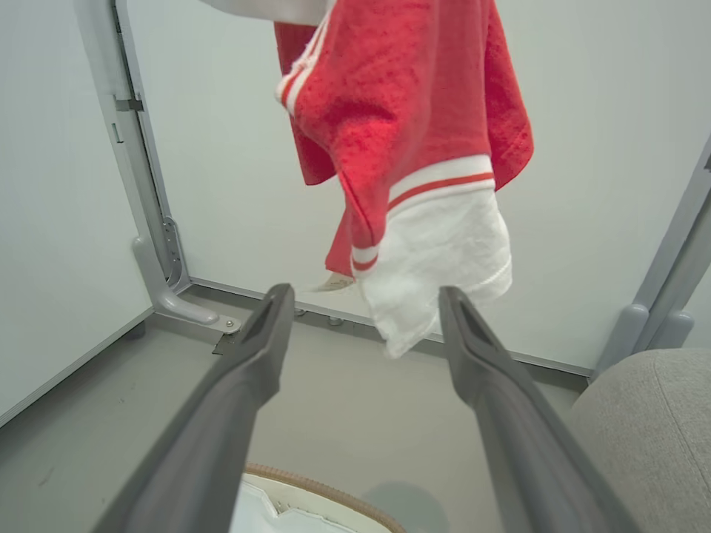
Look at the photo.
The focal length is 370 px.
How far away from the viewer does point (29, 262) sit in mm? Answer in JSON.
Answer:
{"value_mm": 578}
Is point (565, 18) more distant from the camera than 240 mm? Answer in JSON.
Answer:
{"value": true}
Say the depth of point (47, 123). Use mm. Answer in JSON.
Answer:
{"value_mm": 576}
